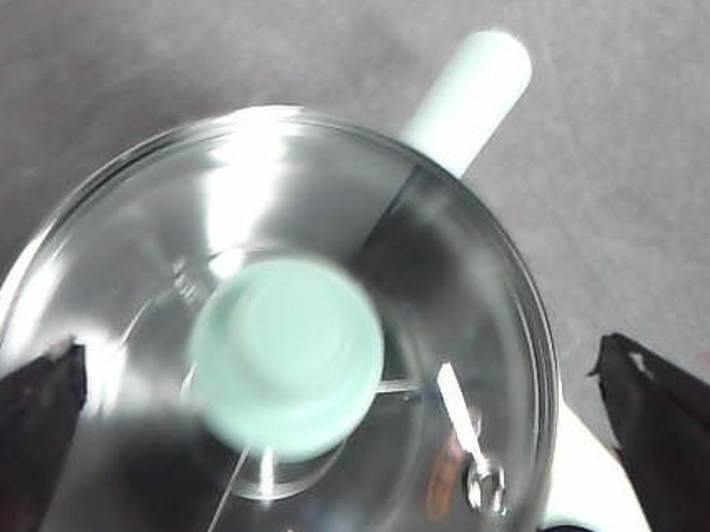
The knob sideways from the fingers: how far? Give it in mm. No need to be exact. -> 14 left
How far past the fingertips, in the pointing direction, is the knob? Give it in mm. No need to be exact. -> 41
